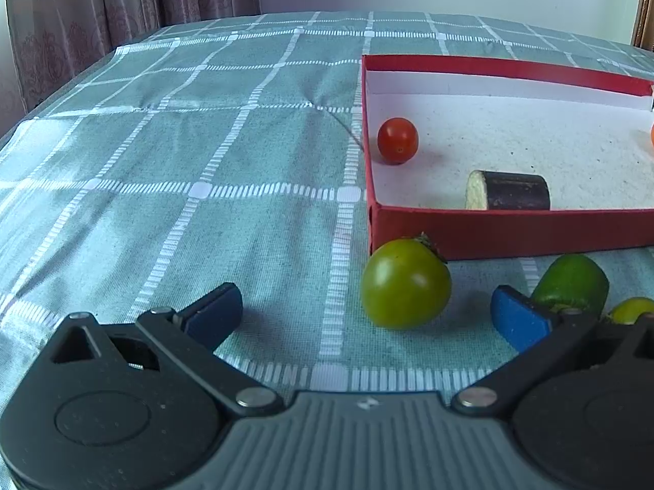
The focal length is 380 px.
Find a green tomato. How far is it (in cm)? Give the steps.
Pixel: (404, 279)
Endpoints: (360, 283), (450, 283)
Apparent size = 450 - 360 = 90 px
True size ≈ 3.3 cm
Depth = focal length · true size / apparent size = 380 · 3.3 / 90 = 13.9 cm
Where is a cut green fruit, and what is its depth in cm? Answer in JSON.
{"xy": [574, 282], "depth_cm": 12.5}
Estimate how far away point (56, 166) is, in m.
0.228
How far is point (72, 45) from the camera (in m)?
0.601
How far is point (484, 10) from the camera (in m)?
0.997
